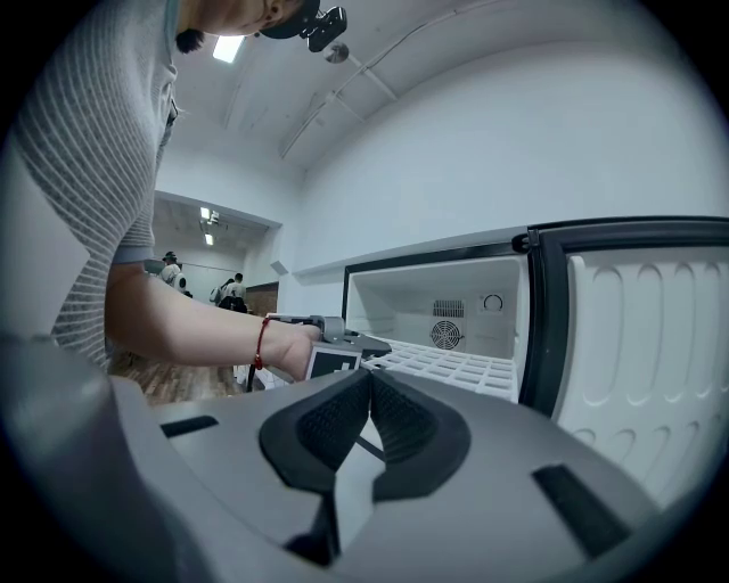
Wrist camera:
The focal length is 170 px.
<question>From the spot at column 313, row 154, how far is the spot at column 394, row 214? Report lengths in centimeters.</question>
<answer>Approximately 187.9 cm.</answer>
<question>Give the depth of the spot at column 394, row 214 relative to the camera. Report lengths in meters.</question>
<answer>Roughly 1.076 m from the viewpoint.</answer>
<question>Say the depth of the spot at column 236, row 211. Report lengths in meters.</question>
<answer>1.700 m, roughly.</answer>
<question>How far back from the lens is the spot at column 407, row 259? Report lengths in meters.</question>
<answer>The camera is 0.333 m from the spot at column 407, row 259.</answer>
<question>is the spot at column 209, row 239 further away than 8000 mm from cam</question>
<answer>no</answer>
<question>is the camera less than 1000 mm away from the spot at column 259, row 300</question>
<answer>no</answer>
